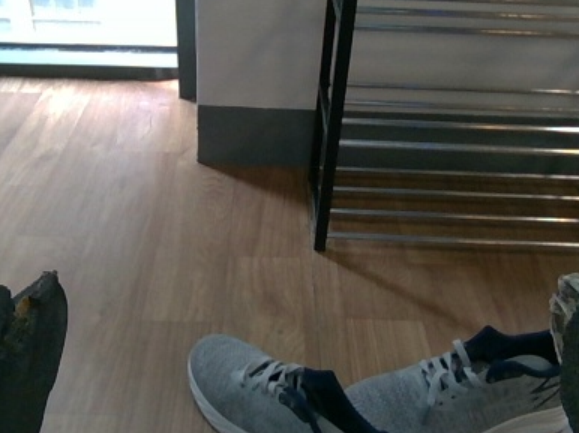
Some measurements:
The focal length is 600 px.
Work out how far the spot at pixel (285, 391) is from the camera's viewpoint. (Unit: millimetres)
The depth of the spot at pixel (285, 391) is 545 mm.

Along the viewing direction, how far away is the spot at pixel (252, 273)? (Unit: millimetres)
The range from the camera to the spot at pixel (252, 273) is 808 mm.

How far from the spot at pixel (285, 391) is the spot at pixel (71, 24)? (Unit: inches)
As the crow flies, the spot at pixel (71, 24) to the spot at pixel (285, 391) is 47.8 in.

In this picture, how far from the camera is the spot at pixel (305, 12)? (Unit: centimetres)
Measured from the camera, the spot at pixel (305, 12) is 85.3 cm away.

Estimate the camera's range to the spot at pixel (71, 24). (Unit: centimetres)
From where the picture was taken, the spot at pixel (71, 24) is about 142.8 cm away.

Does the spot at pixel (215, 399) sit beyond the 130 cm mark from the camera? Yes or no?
No.

